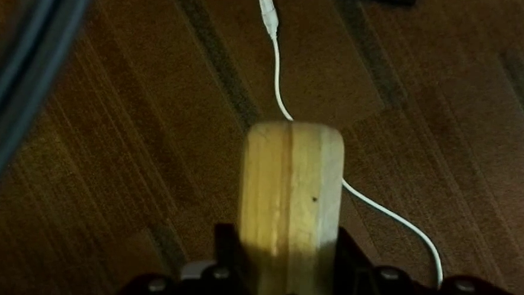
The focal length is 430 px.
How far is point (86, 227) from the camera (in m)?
1.003
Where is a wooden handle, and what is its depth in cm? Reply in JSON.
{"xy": [291, 187], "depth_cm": 14.0}
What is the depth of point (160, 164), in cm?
100.6
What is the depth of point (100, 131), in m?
0.999
